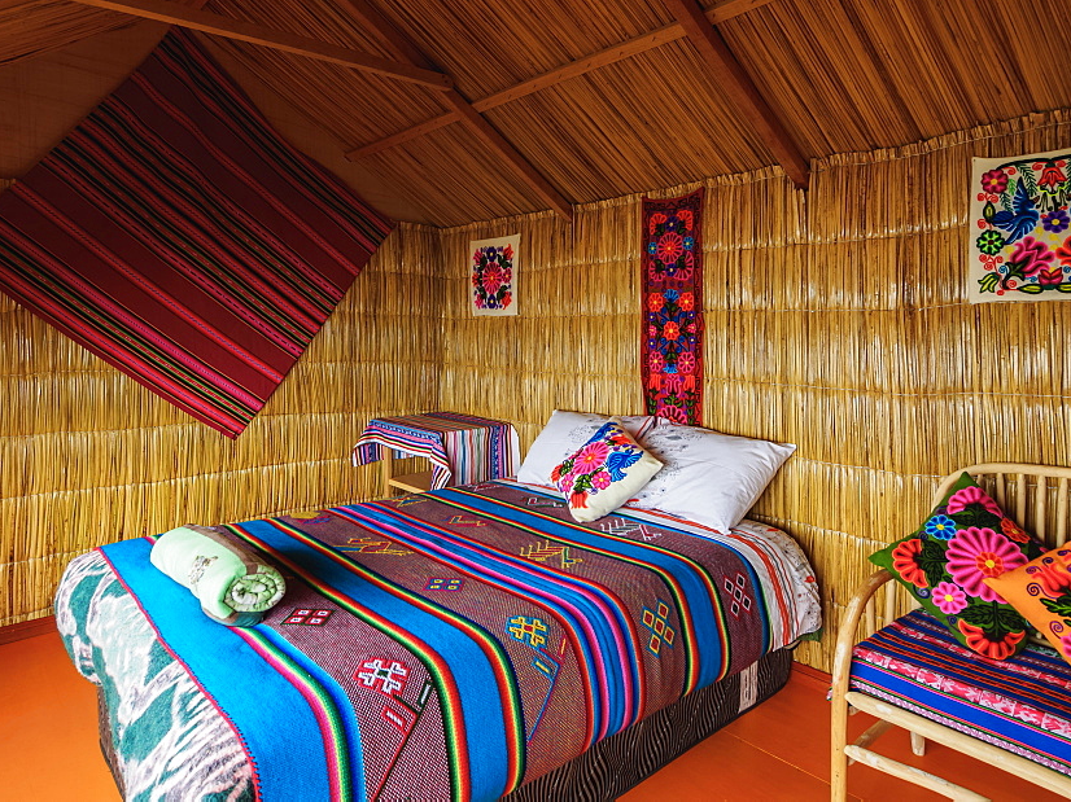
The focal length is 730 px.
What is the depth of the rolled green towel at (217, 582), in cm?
207.0
